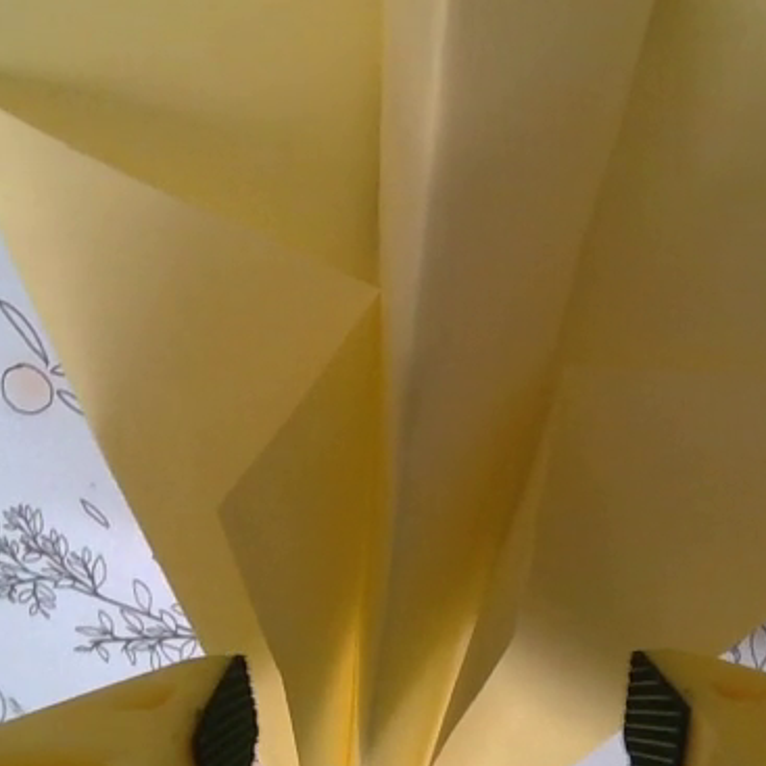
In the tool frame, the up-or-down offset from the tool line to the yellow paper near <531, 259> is 0.05 m up.
